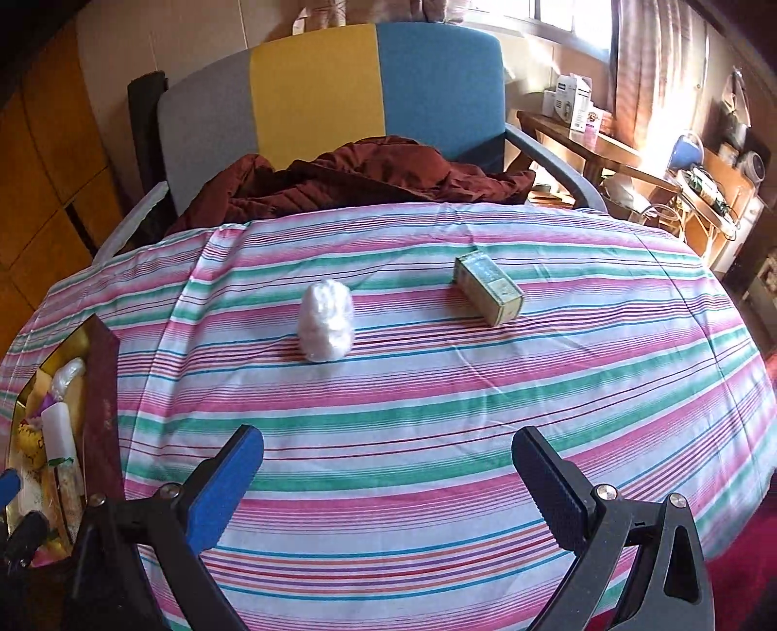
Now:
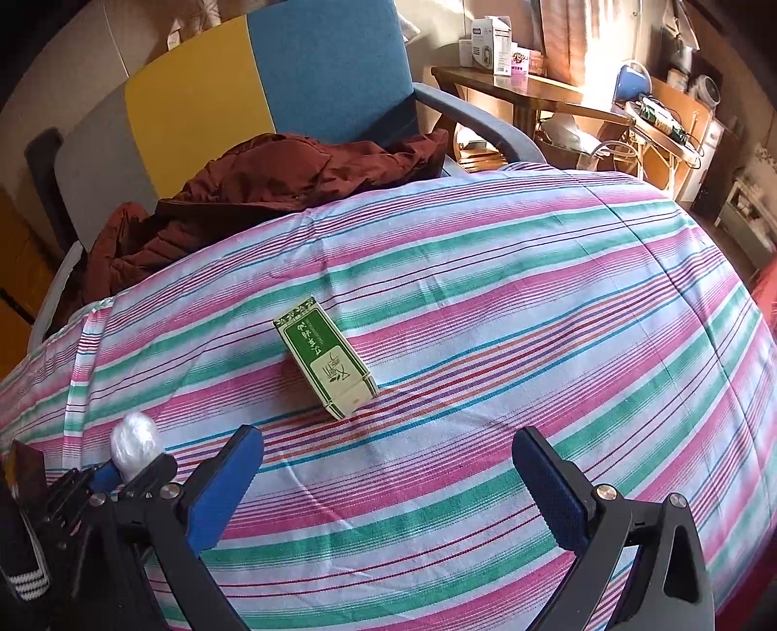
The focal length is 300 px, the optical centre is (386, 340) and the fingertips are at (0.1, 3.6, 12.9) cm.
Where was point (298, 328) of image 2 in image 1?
[475, 264]
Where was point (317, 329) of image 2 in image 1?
[489, 267]
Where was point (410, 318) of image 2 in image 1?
[530, 283]
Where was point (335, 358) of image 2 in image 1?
[503, 283]
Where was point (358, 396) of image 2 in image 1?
[512, 309]
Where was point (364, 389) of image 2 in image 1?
[517, 305]
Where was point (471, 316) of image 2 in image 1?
[565, 290]
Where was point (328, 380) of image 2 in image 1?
[501, 293]
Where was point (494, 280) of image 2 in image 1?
[577, 275]
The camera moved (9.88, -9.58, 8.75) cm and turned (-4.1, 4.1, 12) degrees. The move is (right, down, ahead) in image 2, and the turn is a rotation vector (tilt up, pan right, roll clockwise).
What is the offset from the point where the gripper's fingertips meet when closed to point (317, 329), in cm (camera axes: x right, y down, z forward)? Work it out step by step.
Match in image 1: (489, 267)
Lens distortion: too large to triangulate
Estimated depth ≈ 17.3 cm
Right of the camera = (x - centre x) × depth / focal length = (317 - 386) × 17.3 / 300 = -4.0 cm
Down from the camera = (y - centre y) × depth / focal length = (329 - 340) × 17.3 / 300 = -0.6 cm
Offset = (right, down, depth) - fingertips = (-4.0, -0.6, 17.3) - (0.1, 3.6, 12.9) = (-4.1, -4.2, 4.4) cm
Between the fingers? no
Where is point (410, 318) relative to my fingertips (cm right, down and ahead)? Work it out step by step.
Match in image 1: (530, 283)
Lens distortion: too large to triangulate
Estimated depth ≈ 20.6 cm
Right of the camera = (x - centre x) × depth / focal length = (410 - 386) × 20.6 / 300 = 1.6 cm
Down from the camera = (y - centre y) × depth / focal length = (318 - 340) × 20.6 / 300 = -1.5 cm
Offset = (right, down, depth) - fingertips = (1.6, -1.5, 20.6) - (0.1, 3.6, 12.9) = (1.5, -5.1, 7.7) cm
Between the fingers? no
